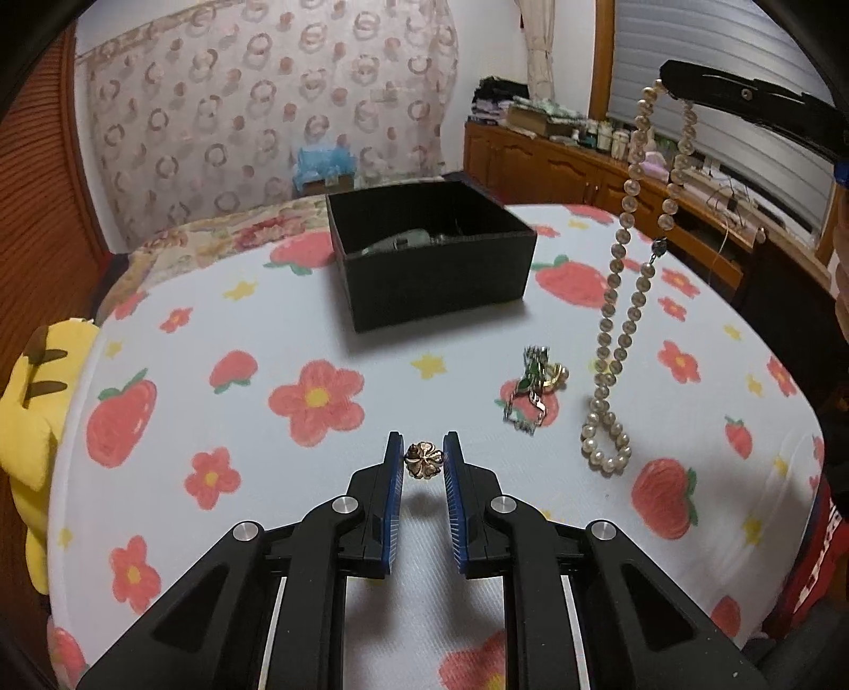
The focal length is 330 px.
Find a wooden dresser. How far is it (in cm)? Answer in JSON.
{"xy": [583, 170], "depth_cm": 119.7}
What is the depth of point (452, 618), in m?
0.100
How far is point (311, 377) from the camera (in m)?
0.184
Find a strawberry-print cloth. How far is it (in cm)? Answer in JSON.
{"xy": [265, 275], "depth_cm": 26.0}
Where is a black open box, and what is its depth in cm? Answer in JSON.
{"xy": [430, 249], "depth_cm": 18.0}
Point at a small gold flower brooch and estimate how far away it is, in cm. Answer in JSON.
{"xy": [423, 460], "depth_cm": 12.9}
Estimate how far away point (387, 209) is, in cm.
27.1
